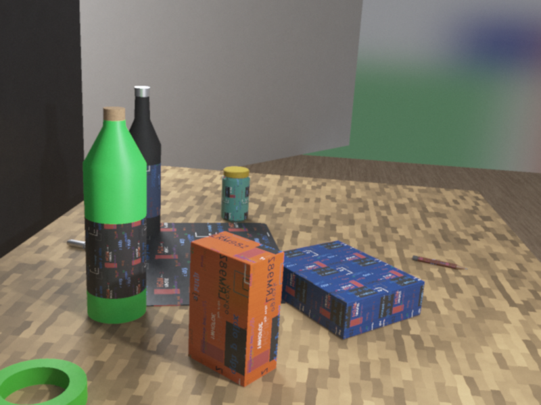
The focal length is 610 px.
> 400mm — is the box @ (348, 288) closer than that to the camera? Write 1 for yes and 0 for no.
0
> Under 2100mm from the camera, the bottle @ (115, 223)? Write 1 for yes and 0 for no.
1
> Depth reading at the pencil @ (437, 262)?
1194mm
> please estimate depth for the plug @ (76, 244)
1172mm
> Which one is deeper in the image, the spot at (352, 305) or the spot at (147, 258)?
The spot at (147, 258)
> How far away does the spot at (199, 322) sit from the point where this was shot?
795mm
